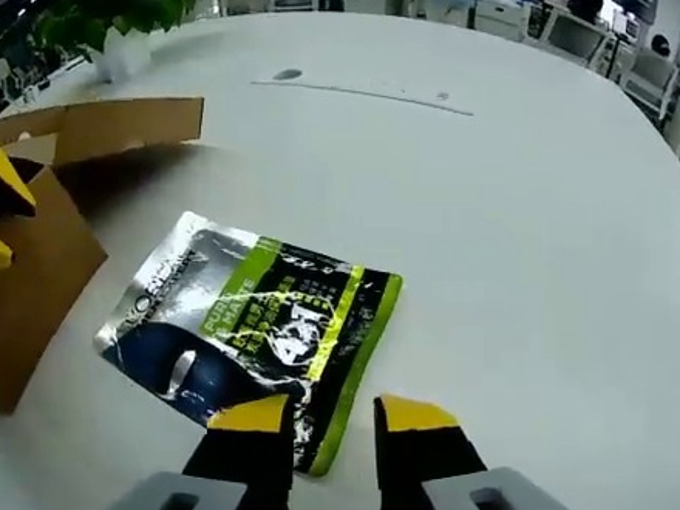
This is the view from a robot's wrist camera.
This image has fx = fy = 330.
(1) Work out whether the round white table at [563, 246] or the grey inset strip at [359, 91] is the more distant one.
Solution: The grey inset strip
(2) Guess how far pixel [600, 169] is from the lens.
Solution: 27.6cm
(3) How far apart are the round white table at [563, 246] and the pouch at [254, 328] in real space, point to point?
Solution: 22.4cm
(4) Depth estimate for the pouch at [254, 328], please.
Solution: 17.1cm
(5) Please determine how far apart pixel [309, 252] and the grey inset strip at [359, 91] are.
Solution: 25.1cm
